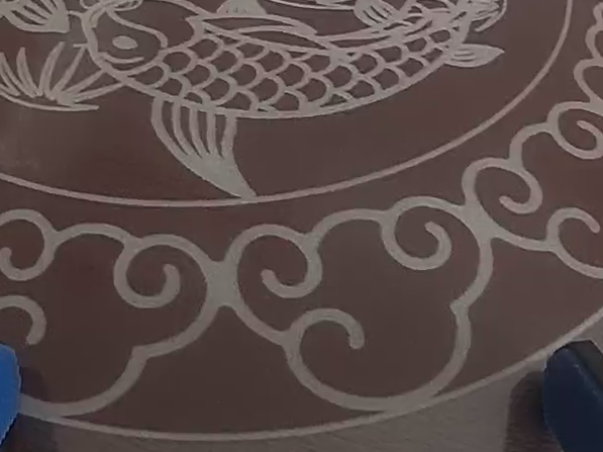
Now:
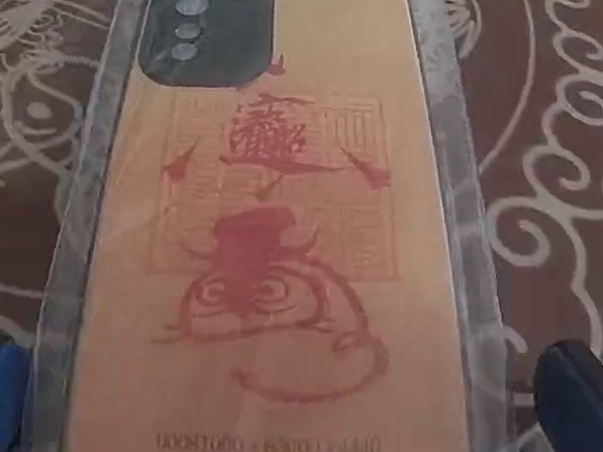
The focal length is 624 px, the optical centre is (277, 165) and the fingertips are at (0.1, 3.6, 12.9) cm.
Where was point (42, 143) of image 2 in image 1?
[132, 69]
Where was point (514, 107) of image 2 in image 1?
[560, 27]
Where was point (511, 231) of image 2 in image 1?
[570, 130]
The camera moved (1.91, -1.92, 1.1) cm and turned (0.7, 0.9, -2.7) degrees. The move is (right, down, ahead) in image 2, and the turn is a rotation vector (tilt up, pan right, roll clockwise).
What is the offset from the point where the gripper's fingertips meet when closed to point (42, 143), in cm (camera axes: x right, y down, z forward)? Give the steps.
Match in image 1: (132, 69)
Lens distortion: too large to triangulate
Depth by eye ≈ 14.7 cm
Right of the camera ≈ -5.8 cm
Down from the camera ≈ -0.6 cm
Offset = (right, down, depth) - fingertips = (-5.8, -0.6, 14.7) - (0.1, 3.6, 12.9) = (-5.9, -4.2, 1.8) cm
Is that point where the fingertips would close? no
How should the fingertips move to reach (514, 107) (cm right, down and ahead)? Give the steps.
Match in image 1: (560, 27)
Lens distortion: too large to triangulate
Depth by eye ≈ 16.1 cm
Right of the camera ≈ 6.5 cm
Down from the camera ≈ -1.6 cm
Offset = (right, down, depth) - fingertips = (6.5, -1.6, 16.1) - (0.1, 3.6, 12.9) = (6.4, -5.2, 3.2) cm
Is that point where the fingertips would close? no
